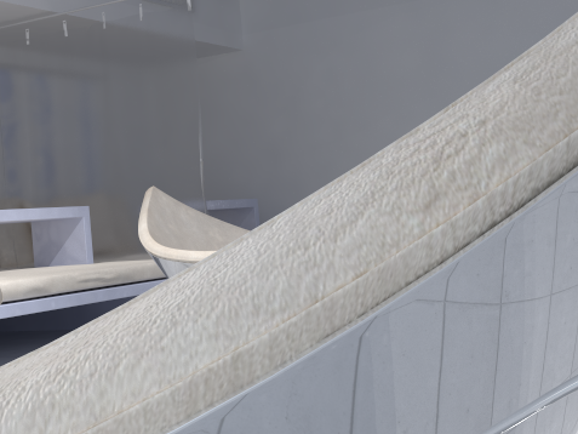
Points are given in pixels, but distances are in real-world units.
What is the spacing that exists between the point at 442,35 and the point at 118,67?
2855mm

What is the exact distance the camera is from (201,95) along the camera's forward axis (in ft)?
29.9

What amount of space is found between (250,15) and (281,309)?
8695 millimetres

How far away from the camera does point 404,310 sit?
393mm

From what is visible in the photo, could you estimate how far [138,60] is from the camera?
6.32 m

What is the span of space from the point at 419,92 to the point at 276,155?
129 cm

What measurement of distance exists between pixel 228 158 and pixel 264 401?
342 inches

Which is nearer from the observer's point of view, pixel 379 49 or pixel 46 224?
pixel 46 224

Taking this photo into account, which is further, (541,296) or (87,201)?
(87,201)

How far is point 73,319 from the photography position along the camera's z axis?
6540 mm

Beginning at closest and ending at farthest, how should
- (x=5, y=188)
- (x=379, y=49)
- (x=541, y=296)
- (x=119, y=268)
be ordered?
1. (x=541, y=296)
2. (x=119, y=268)
3. (x=5, y=188)
4. (x=379, y=49)

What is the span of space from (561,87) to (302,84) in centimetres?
832

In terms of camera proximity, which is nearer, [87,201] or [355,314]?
[355,314]

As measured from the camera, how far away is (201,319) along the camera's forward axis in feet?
1.19

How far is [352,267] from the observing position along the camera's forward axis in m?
0.38

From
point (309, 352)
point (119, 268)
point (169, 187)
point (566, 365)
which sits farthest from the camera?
point (169, 187)

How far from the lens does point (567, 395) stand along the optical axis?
1.85 feet

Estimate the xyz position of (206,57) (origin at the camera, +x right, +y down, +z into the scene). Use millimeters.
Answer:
(-699, -1354, 9076)

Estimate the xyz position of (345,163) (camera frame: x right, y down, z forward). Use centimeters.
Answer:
(44, -43, 856)

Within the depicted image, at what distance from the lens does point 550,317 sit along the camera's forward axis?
0.48 m

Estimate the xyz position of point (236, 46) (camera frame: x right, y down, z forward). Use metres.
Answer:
(-0.43, -1.40, 8.82)

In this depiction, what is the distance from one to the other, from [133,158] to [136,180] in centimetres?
13

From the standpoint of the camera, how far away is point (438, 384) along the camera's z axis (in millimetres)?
434
